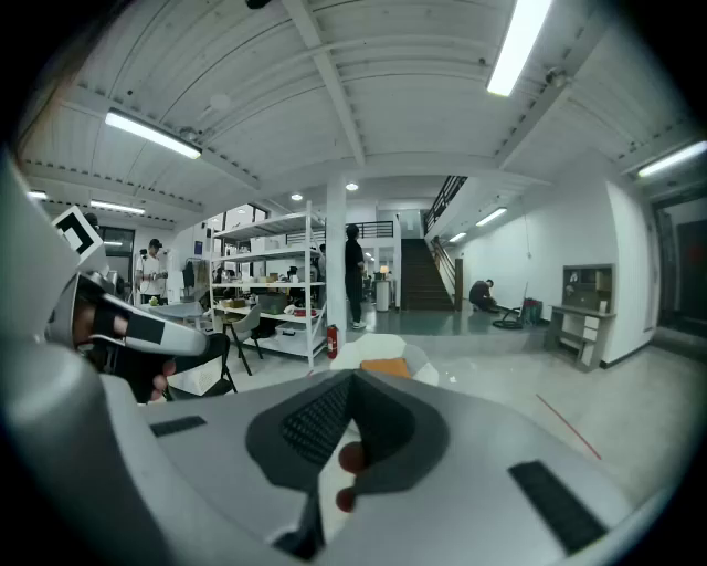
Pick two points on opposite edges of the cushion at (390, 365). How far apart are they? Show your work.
Real size ~ 35.1 cm
Edge pixels: (363, 360), (407, 368)
Apparent size = sqrt((407 - 363)**2 + (368 - 360)**2) = 45 px
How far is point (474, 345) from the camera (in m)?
1.99
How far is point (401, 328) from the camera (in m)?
2.51
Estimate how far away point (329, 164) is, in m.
2.17
